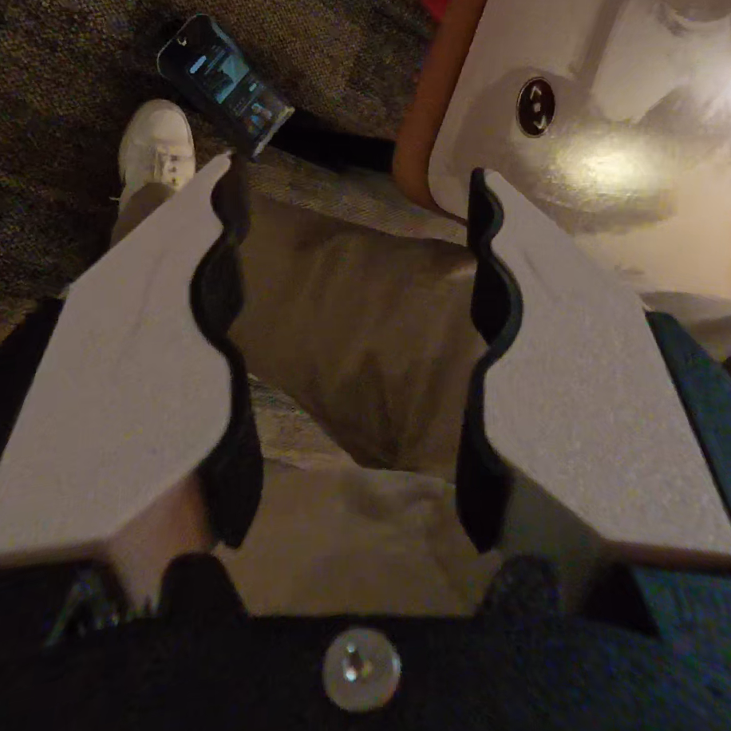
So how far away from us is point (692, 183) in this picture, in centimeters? 47.0 centimeters.
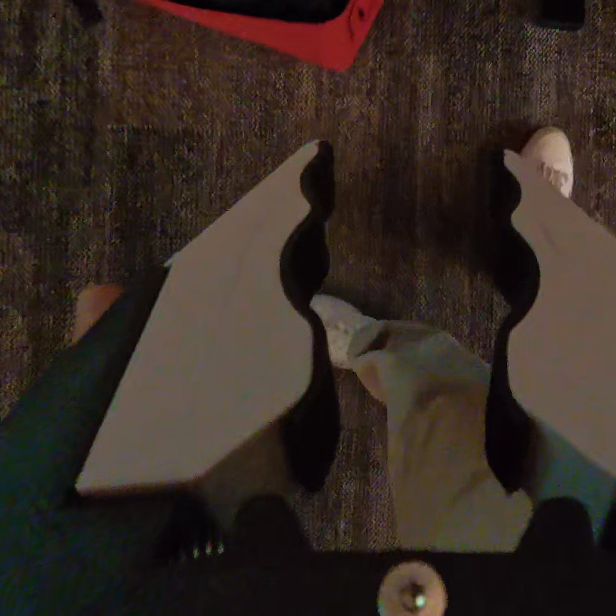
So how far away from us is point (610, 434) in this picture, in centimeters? 6.6 centimeters.
